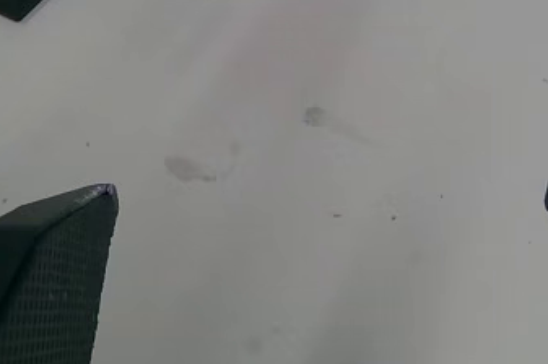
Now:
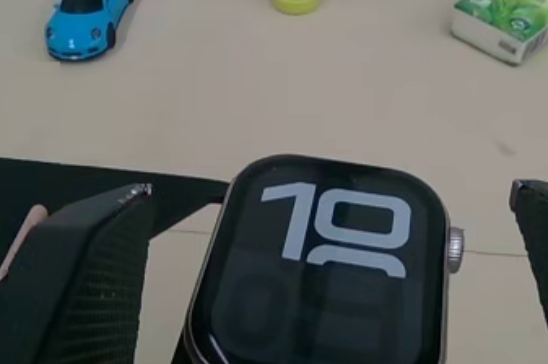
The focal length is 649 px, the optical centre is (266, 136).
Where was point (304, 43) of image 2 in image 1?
out of view
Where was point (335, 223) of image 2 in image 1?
out of view
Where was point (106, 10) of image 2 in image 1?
out of view
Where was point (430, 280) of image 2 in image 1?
on the gripper
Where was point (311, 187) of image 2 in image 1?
moved
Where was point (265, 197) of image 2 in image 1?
moved
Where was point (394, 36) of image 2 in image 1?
out of view
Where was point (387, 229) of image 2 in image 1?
out of view
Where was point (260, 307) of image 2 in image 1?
moved
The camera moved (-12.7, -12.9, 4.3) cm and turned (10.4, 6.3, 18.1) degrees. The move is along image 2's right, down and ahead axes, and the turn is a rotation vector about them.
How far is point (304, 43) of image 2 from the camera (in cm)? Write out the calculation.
Match in image 1: out of view, so can't triangulate
Estimated depth ~ 45.2 cm
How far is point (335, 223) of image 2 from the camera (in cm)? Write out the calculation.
Match in image 1: out of view, so can't triangulate
Estimated depth ~ 9.9 cm
